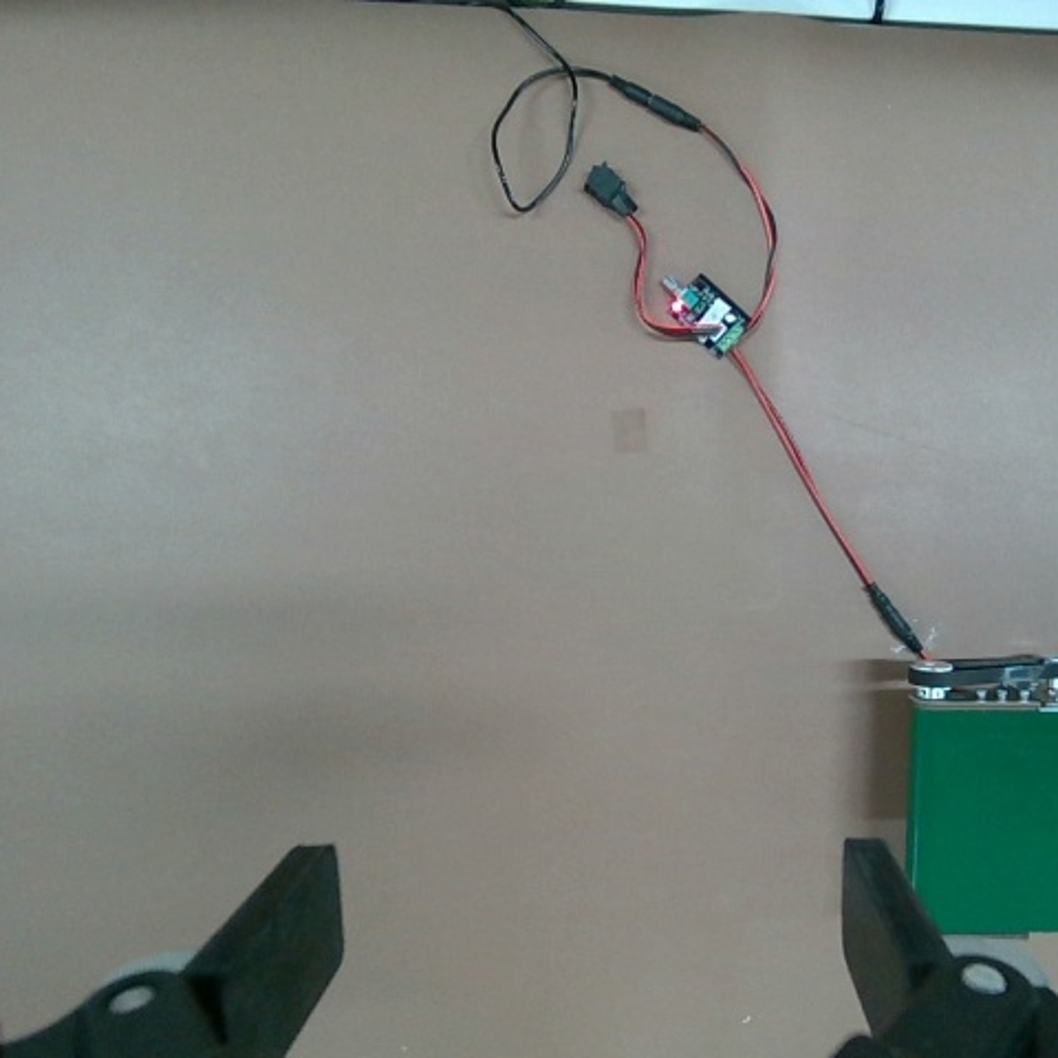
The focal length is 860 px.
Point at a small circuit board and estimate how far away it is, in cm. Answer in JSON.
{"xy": [699, 303], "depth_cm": 57.9}
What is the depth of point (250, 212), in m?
0.571
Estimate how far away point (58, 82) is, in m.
0.560
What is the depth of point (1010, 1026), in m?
0.095
